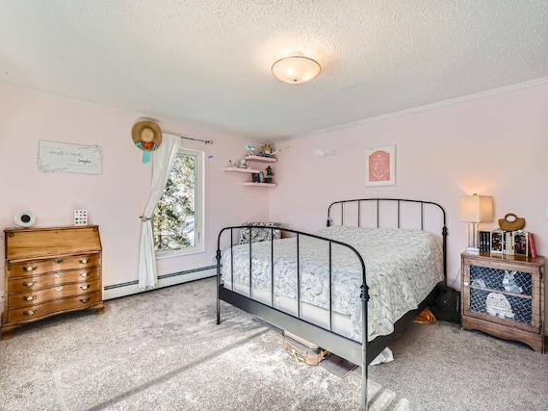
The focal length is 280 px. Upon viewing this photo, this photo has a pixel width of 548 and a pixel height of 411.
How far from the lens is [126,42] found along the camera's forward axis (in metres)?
1.98

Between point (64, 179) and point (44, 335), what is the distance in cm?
158

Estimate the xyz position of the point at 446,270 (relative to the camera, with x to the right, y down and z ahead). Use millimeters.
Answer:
(1957, 744, 3181)

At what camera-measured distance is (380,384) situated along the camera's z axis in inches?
73.5

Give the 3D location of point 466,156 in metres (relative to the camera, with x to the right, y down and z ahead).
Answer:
(2.08, -0.53, 3.02)

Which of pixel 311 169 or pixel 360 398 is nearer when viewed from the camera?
pixel 360 398

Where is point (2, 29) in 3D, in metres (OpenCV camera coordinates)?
(-1.80, -1.16, 1.83)

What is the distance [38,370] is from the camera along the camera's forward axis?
2010mm

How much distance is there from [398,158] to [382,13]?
7.05 feet

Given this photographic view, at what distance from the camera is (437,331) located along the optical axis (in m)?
2.65

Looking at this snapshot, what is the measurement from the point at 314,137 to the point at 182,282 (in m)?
3.03

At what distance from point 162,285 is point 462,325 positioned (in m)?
3.56

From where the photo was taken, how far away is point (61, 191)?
10.0 ft

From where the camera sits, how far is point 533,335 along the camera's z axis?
2.28 m

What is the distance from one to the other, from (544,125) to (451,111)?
81cm

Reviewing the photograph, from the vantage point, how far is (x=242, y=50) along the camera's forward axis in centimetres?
208

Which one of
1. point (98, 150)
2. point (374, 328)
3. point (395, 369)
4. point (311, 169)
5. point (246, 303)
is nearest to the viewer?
point (374, 328)

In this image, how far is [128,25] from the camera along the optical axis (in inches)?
70.6

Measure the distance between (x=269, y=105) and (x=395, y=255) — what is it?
2.12 meters

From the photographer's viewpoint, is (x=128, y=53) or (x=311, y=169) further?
(x=311, y=169)

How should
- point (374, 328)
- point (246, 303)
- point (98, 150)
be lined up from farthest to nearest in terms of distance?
1. point (98, 150)
2. point (246, 303)
3. point (374, 328)

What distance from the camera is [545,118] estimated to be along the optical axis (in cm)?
259

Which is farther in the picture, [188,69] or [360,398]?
[188,69]
